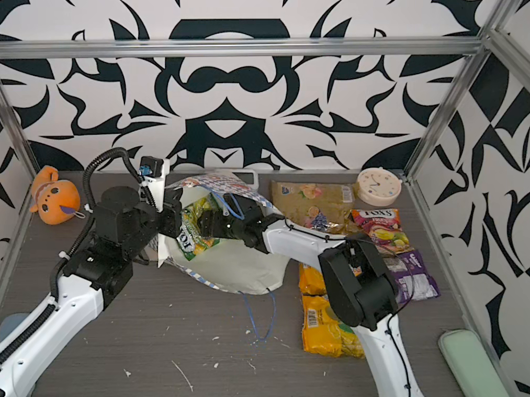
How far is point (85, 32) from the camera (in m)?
0.943
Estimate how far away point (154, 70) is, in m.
1.018
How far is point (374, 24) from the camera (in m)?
0.937
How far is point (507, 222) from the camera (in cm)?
88.3
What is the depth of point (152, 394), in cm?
83.2
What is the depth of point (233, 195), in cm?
77.9
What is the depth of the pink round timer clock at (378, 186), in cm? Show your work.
Edges: (356, 182), (401, 191)
Physical size ≈ 12.9 cm
Size in pixels = √((401 − 356)² + (191 − 182)²) = 46 px
Focal length ≈ 400 px
Distance from the camera = focal length × physical size / size in pixels = 400 × 12.9 / 46 = 112.2 cm
